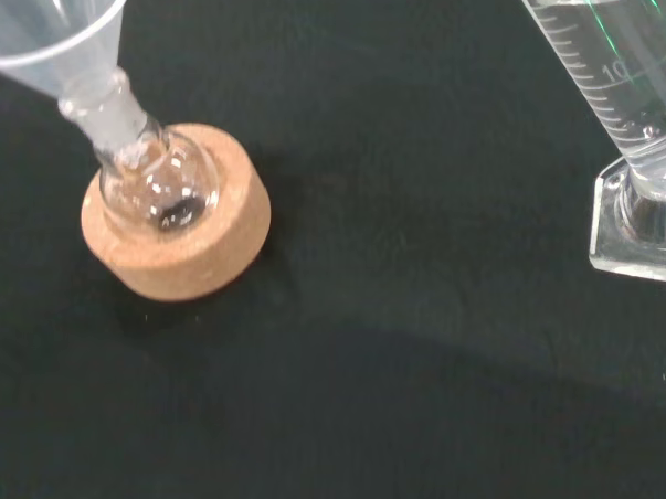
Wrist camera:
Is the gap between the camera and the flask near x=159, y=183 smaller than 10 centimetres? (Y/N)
N.
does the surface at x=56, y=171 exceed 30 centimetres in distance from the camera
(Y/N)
Y.
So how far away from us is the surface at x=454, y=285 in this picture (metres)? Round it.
Its depth is about 0.28 metres.
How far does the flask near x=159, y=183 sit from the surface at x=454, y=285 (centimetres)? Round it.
About 13 centimetres.
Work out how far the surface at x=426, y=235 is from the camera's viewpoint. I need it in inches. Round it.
The camera is 12 inches from the surface at x=426, y=235.
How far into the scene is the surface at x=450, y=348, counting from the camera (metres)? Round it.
That's 0.27 metres.
